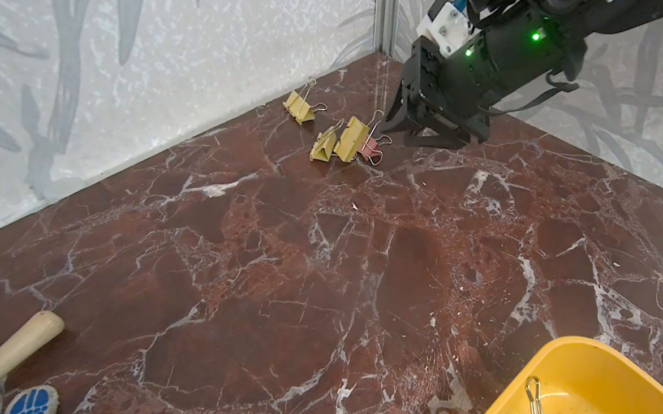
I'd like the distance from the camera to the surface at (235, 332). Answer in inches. 14.0 inches
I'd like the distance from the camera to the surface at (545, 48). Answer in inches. 10.9 inches
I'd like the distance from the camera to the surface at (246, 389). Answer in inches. 12.6 inches
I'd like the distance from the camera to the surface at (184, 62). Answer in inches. 22.0 inches
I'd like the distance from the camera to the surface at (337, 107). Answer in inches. 24.4 inches
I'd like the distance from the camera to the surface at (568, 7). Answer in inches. 9.5 inches
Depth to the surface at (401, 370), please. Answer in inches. 12.7 inches
